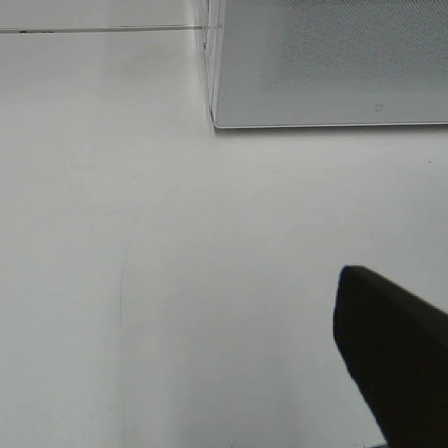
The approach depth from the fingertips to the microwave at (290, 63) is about 0.386 m.
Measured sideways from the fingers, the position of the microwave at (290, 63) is 0.141 m right.
